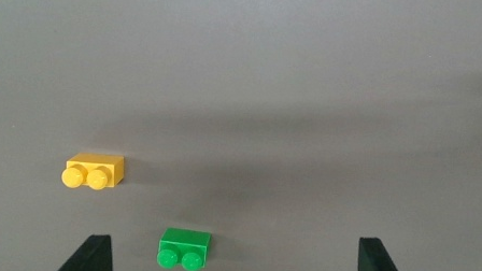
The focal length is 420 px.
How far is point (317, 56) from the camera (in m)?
0.55
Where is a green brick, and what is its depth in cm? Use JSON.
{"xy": [182, 247], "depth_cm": 54.5}
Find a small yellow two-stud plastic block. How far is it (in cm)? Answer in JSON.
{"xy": [96, 170], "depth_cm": 52.5}
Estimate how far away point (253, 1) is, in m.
0.54
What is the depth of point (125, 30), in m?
0.55
